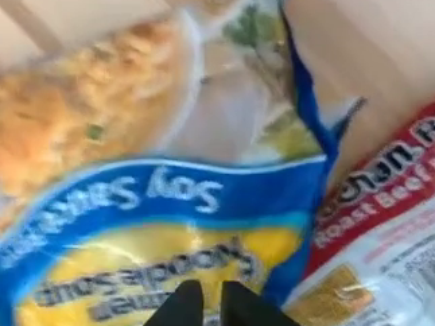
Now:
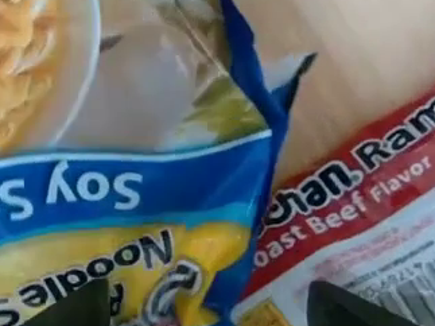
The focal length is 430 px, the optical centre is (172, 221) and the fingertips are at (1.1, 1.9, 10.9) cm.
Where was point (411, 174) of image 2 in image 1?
out of view
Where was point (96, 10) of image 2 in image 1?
[200, 58]
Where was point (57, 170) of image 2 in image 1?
[157, 171]
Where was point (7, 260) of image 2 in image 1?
[115, 240]
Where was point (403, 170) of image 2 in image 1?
out of view
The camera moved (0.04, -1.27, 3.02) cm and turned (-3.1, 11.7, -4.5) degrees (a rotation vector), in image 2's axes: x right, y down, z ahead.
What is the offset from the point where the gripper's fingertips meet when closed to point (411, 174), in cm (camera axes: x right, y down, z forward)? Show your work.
Same point in image 1: out of view, so can't triangulate
Depth: about 11.0 cm
Right of the camera = (x - centre x) * depth / focal length = (411 - 172) * 11.0 / 430 = 6.1 cm
Down from the camera = (y - centre y) * depth / focal length = (174 - 221) * 11.0 / 430 = -1.2 cm
From the fingertips = (right, down, depth) - fingertips = (6.1, -1.2, 11.0) - (1.1, 1.9, 10.9) = (5.0, -3.1, 0.1) cm
Between the fingers? no
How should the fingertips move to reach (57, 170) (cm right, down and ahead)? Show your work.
Same point in image 1: (157, 171)
Lens distortion: small
Corrected for the turn = (157, 171) rotated by (3.1, -11.7, 4.5) degrees = (72, 141)
Shift in y = 141 - 170 = -29 px
Pixels from centre = 141 - 221 = -80 px
Depth = (focal length * move down - pixels from centre * move ahead) / shift = (430 * (-1.27) - (-80) * 3.02) / (-29) = (-546.1 - (-241.6)) / (-29) = -304.5 / (-29) = 10.5 cm
Right of the camera = (x - centre x) * depth / focal length = (57 - 172) * 10.5 / 430 = -2.8 cm
Down from the camera = (y - centre y) * depth / focal length = (170 - 221) * 10.5 / 430 = -1.2 cm
From the fingertips = (right, down, depth) - fingertips = (-2.8, -1.2, 10.5) - (1.1, 1.9, 10.9) = (-3.9, -3.1, -0.4) cm
Between the fingers? no
